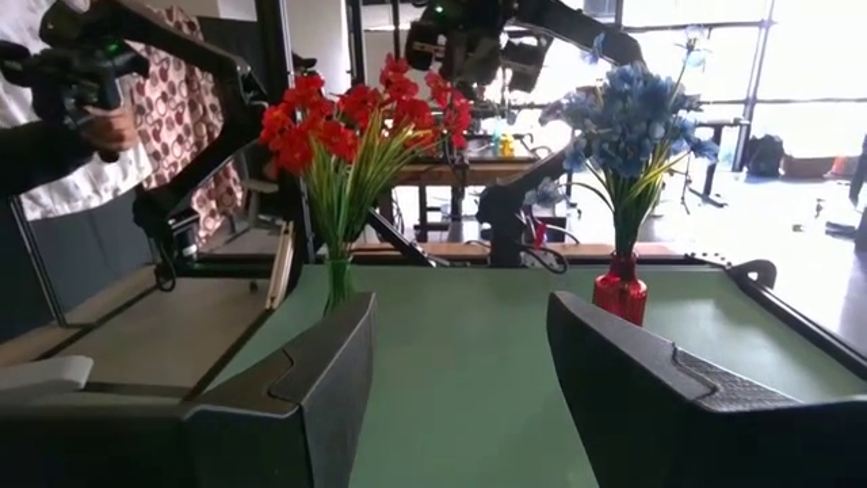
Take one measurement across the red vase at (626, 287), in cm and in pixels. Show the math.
Actual size ≈ 5.8 cm
Opposite edges: (594, 283), (646, 291)
Apparent size = √((646 - 594)² + (291 - 283)²) = 53 px
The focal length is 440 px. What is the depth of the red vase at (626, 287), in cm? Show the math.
Depth = focal length × actual size / apparent size = 440 × 5.8 / 53 = 48.2 cm
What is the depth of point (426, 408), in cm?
45.5
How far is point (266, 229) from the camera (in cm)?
260.3
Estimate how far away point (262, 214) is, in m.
2.522
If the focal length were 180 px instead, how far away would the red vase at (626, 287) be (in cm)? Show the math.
Depth = focal length × actual size / apparent size = 180 × 5.8 / 53 = 19.7 cm
